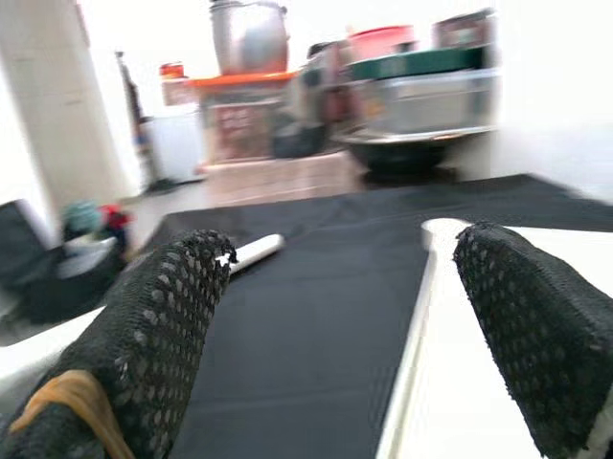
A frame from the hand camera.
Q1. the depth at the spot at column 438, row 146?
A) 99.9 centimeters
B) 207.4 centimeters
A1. A

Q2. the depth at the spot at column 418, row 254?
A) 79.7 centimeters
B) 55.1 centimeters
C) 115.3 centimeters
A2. B

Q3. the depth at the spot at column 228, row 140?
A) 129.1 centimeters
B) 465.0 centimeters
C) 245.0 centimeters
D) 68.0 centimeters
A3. A

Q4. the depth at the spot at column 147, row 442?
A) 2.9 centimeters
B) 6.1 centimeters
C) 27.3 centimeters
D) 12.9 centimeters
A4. B

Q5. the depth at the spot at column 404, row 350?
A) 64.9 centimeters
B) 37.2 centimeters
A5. B

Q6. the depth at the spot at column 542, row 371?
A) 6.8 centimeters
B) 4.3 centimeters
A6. A

